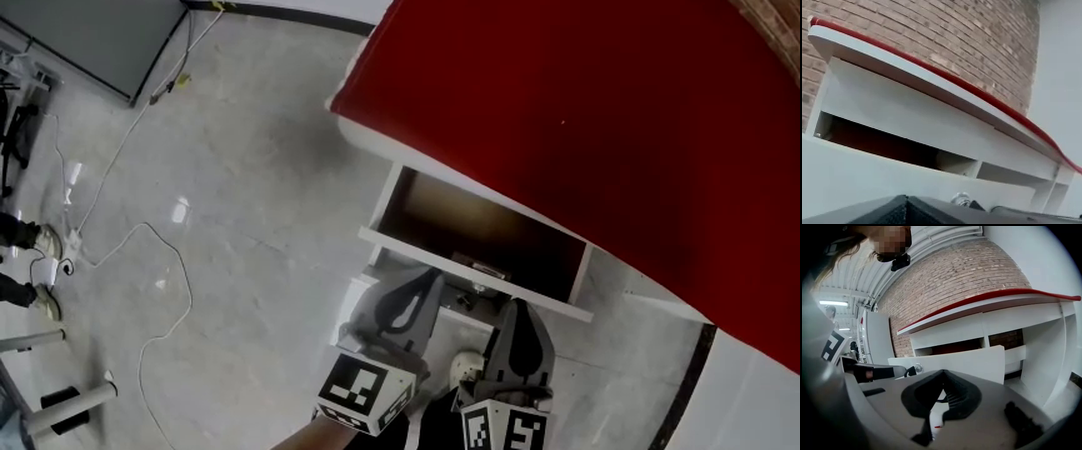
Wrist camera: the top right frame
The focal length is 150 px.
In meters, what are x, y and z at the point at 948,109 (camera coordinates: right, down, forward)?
(0.011, -0.004, 0.264)

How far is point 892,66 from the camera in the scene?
0.516 feet

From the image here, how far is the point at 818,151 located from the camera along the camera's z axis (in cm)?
7.7

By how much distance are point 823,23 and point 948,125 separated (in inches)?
9.25

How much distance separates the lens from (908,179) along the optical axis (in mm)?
105

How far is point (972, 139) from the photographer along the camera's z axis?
297 millimetres

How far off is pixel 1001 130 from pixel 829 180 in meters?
0.332

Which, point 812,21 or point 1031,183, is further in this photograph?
point 1031,183

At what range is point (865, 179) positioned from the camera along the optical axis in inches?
3.57

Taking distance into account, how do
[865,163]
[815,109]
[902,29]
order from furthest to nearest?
[902,29] > [815,109] > [865,163]

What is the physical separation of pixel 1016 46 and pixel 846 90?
4.856 feet

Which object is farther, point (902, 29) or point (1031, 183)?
point (902, 29)

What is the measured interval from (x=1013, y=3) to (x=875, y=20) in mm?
1334

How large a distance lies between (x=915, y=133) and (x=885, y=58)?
12.8 centimetres

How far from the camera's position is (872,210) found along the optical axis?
0.070 meters

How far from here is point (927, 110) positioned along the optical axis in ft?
0.799

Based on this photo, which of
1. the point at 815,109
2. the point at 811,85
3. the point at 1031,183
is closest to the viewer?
the point at 815,109

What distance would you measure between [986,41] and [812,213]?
1252 mm

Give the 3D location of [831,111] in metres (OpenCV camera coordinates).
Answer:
(-0.148, -0.003, 0.170)

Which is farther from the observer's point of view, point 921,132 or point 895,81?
point 921,132

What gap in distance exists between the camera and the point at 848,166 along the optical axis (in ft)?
0.282

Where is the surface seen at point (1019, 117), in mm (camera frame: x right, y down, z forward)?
(136, 8, 263)

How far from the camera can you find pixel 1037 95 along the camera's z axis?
1.391 m
